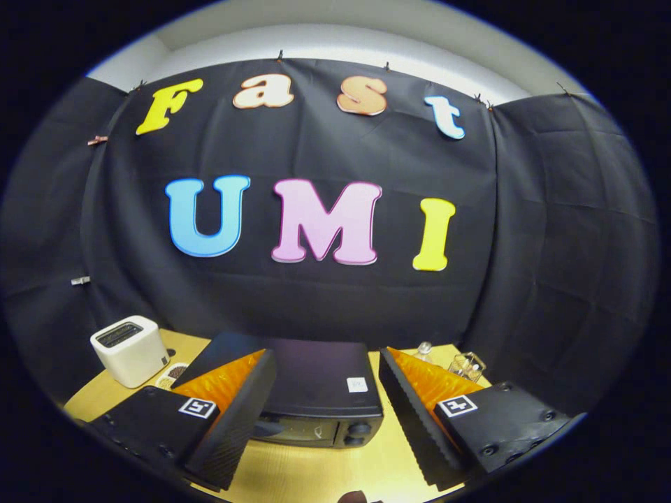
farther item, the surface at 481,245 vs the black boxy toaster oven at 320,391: the surface at 481,245
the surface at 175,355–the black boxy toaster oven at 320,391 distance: 576 mm
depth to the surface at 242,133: 695 mm
